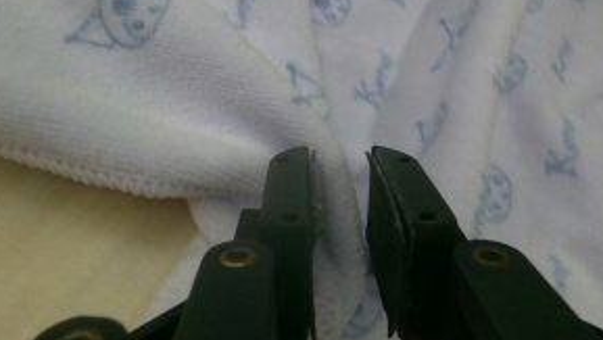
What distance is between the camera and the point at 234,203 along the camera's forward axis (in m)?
0.106

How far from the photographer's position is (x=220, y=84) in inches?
4.22

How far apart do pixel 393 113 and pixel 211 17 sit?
0.070 meters

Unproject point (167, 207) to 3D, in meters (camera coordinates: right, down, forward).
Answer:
(-0.031, 0.009, 0.105)

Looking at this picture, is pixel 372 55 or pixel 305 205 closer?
pixel 305 205

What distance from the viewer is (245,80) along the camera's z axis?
0.356 feet

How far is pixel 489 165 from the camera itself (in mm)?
146

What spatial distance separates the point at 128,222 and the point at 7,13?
56 mm

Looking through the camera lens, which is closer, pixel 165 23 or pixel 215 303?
pixel 215 303

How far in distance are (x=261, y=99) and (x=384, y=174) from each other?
1.41 inches

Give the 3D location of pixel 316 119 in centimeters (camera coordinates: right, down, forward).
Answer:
(0.4, -1.3, 11.4)

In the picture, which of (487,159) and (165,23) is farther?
(487,159)

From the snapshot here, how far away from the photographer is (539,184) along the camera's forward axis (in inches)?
6.02

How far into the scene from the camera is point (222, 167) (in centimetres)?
10.0

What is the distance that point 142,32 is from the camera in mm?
104

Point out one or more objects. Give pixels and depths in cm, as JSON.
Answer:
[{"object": "cloth", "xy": [167, 63], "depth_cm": 10.5}]

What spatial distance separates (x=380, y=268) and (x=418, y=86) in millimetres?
91

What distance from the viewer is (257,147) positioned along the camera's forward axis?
109 mm
